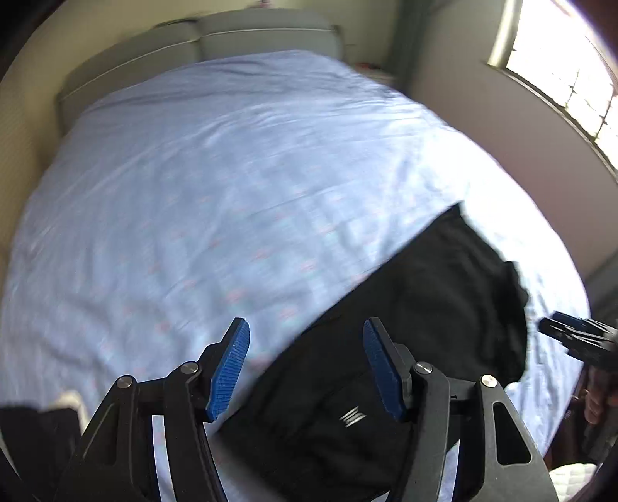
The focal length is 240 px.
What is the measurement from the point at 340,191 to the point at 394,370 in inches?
14.69

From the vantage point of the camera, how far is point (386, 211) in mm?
397

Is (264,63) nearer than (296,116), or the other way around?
(296,116)

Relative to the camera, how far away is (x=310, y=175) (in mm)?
423

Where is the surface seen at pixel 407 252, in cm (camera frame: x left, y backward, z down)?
(-15.4, -33.4, -1.5)

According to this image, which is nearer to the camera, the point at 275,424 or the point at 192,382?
the point at 192,382

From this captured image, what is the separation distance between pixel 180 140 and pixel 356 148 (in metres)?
0.436

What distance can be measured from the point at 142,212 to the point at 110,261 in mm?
109

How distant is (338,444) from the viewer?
185 mm

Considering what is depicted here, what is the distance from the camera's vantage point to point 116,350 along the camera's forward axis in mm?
231

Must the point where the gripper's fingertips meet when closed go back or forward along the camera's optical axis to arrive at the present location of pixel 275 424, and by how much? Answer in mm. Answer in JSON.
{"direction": "forward", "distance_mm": 63}

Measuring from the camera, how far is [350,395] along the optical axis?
215 mm

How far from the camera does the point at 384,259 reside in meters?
0.343

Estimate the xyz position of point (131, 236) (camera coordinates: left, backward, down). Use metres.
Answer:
(0.296, -0.325, -0.045)

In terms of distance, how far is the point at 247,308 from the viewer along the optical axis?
0.287 meters

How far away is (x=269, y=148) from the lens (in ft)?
1.519

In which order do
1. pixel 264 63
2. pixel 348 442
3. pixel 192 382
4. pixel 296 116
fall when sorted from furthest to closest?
pixel 264 63, pixel 296 116, pixel 348 442, pixel 192 382

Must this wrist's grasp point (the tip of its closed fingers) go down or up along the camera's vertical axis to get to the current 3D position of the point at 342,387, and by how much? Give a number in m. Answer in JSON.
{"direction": "down", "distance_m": 0.095}

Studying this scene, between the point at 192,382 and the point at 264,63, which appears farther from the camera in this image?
the point at 264,63

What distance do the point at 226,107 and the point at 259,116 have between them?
0.154 m

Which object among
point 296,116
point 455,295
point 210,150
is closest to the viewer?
point 455,295

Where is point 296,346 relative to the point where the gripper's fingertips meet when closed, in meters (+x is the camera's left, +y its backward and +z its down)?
(0.009, -0.109, 0.054)

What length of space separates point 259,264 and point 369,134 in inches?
18.87

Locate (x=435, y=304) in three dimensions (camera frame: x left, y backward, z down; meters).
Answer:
(-0.178, -0.286, 0.057)

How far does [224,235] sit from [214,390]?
296mm

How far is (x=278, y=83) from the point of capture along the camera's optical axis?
75.2 centimetres

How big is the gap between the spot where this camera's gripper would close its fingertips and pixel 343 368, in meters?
0.132
